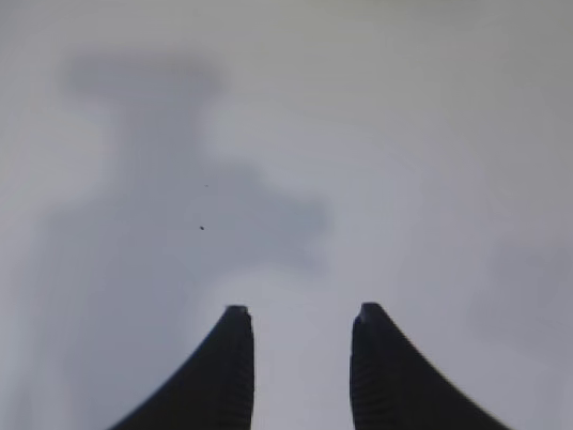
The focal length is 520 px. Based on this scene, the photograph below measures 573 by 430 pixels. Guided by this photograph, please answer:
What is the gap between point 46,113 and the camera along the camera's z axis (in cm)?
32.8

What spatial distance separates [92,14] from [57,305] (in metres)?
0.184

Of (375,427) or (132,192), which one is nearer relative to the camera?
(375,427)

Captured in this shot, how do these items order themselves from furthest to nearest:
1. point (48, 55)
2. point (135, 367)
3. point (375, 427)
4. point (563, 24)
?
point (563, 24)
point (48, 55)
point (135, 367)
point (375, 427)

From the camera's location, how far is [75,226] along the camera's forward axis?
317 mm

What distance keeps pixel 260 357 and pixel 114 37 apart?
0.725 ft

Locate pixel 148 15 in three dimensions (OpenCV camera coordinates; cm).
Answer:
(-9.0, -13.0, 34.6)

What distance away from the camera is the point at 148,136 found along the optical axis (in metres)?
0.331

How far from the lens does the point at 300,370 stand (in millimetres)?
310

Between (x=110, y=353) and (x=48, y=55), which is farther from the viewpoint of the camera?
(x=48, y=55)

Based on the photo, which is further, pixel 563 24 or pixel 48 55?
pixel 563 24

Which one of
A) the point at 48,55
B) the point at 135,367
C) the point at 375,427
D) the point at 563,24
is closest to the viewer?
the point at 375,427

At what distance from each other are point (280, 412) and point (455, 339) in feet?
0.377

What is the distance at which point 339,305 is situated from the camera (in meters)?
0.320

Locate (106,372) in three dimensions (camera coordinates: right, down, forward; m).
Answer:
(-0.101, 0.089, 0.302)

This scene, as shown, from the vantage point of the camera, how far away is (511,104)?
0.356 metres

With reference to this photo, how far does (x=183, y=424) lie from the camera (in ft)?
0.243

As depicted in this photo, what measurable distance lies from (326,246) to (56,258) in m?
0.159

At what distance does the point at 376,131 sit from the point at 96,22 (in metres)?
0.193

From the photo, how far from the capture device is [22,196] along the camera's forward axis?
318 millimetres

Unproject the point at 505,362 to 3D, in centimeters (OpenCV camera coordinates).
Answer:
(13.4, 9.0, 32.0)

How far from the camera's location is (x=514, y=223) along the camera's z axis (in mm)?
339

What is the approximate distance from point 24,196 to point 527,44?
0.346m
